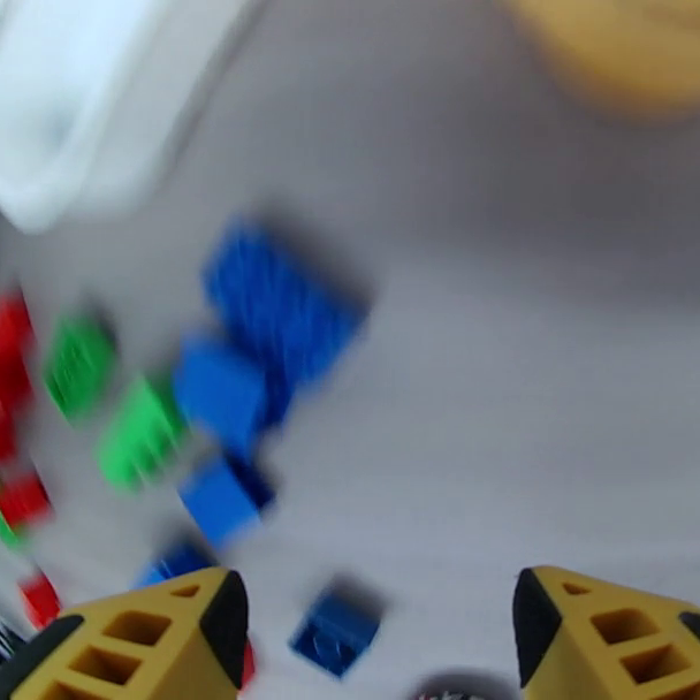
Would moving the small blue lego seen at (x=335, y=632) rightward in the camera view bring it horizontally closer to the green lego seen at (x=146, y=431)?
no
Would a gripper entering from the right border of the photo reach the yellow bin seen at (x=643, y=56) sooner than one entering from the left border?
yes
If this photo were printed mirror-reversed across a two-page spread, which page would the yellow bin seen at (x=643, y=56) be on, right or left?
left
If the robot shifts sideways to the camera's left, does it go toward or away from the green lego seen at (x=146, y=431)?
toward
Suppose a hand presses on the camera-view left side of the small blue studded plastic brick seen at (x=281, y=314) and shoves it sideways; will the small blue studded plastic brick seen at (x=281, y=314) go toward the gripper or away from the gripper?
toward the gripper
